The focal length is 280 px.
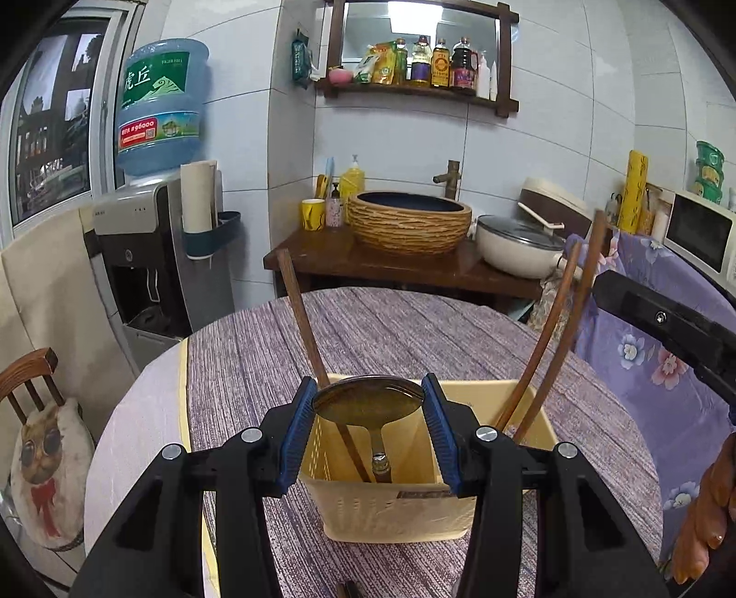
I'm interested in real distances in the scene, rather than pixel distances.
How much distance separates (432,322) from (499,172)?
81.9 centimetres

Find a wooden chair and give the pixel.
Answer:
(32, 382)

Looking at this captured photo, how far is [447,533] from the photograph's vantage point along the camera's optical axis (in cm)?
18.0

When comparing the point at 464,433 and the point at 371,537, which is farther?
the point at 371,537

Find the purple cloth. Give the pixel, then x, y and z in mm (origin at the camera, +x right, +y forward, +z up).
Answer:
(368, 331), at (-1, 462, -38)

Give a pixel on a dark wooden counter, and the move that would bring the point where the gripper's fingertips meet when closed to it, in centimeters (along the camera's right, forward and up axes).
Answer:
(331,262), offset (-9.6, 58.9, 15.3)

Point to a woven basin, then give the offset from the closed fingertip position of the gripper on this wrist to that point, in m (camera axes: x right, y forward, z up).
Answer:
(410, 221), offset (0.102, 0.545, 0.252)

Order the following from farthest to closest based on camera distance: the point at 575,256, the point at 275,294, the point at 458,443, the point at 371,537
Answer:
1. the point at 275,294
2. the point at 371,537
3. the point at 575,256
4. the point at 458,443

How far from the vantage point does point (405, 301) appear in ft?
1.82

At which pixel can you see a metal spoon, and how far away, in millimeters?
(368,400), 114 millimeters

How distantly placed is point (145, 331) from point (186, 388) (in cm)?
53.7

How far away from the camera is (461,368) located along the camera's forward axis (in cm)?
39.9

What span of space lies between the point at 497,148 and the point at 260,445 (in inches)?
46.43

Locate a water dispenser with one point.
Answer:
(152, 239)

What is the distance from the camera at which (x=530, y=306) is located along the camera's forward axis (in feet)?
2.38

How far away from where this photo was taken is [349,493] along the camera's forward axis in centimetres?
11.1

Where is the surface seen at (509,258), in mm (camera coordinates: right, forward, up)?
(371, 673, 132)

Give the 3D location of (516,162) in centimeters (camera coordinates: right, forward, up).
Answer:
(58.5, 90.1, 58.3)

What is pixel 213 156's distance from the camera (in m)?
0.65

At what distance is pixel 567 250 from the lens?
68.1 cm

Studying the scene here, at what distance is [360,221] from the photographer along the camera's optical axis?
74.7 centimetres

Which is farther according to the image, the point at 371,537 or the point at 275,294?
the point at 275,294

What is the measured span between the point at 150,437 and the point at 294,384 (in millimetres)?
208
